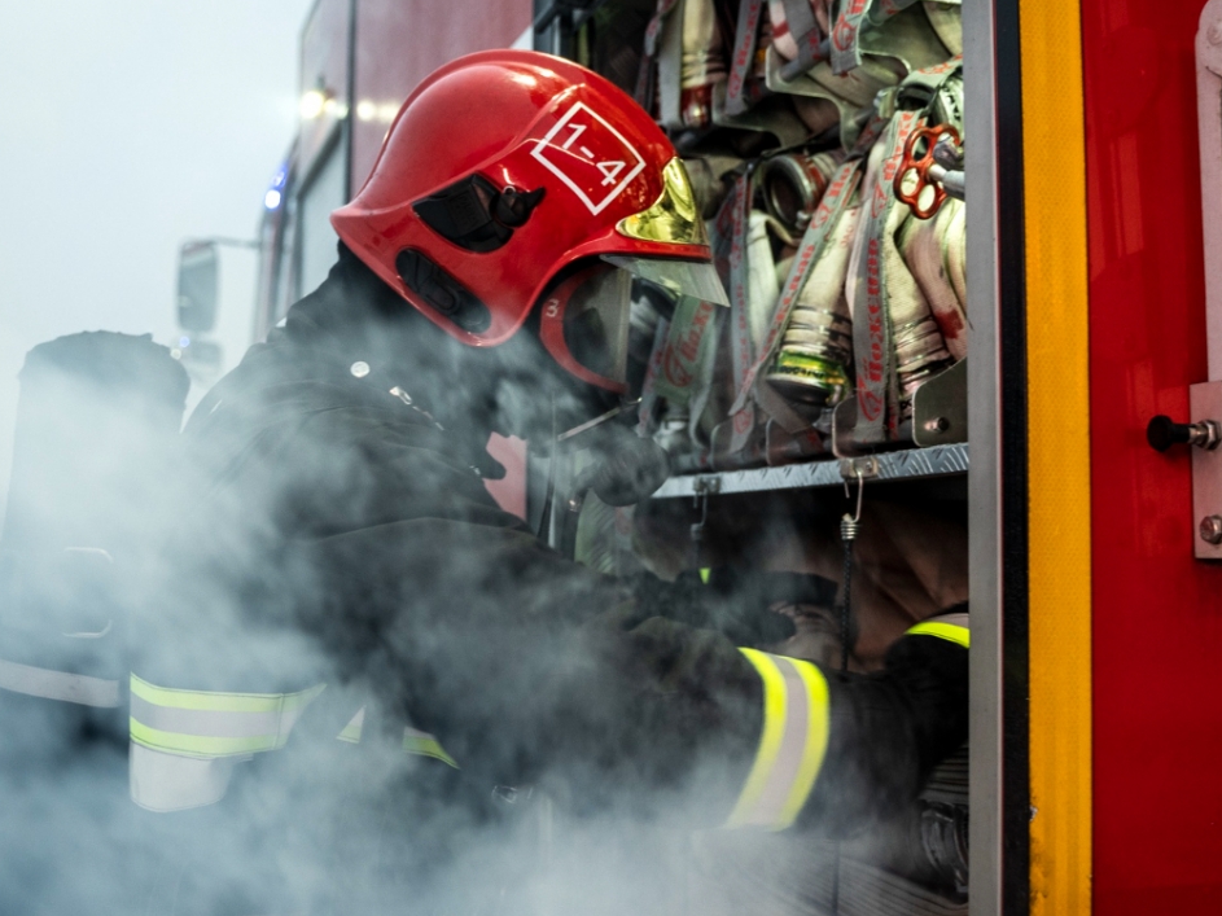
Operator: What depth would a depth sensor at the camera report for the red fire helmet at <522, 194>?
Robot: 114.4 centimeters
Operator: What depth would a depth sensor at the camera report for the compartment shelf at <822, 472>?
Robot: 119.8 centimeters
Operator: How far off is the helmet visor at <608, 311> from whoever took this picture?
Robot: 120.6 centimeters
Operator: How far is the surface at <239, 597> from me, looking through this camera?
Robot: 92.9 centimeters
